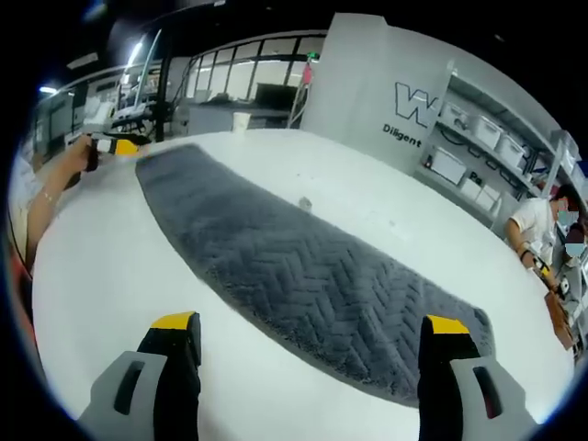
**For this image, is the cup at (241, 120) less than 100 centimeters away from the camera? (Y/N)**
Y

**From the towel at (294, 266), how far is the cup at (241, 120) in cm?**
approximately 66.1 centimeters

**Taking depth into account, what's the distance between point (390, 119) and point (209, 309) in cm?**
approximately 268.0 centimeters

**Point (163, 204) is how far from the camera in cm?**
approximately 23.5 centimeters

**Give me the range from the camera to the towel at (294, 266). [cm]**
approximately 20.9 centimeters

